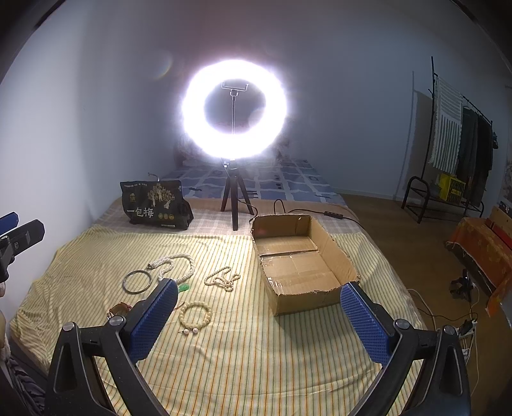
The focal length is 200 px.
Mirror this picture across its horizontal midline: is the black printed bag at (150, 203) now right or left of centre?
(A) left (B) right
(A)
When the black printed bag at (150, 203) is dragged toward the photo's centre, which side of it leads, left or right?
(A) right (B) left
(A)
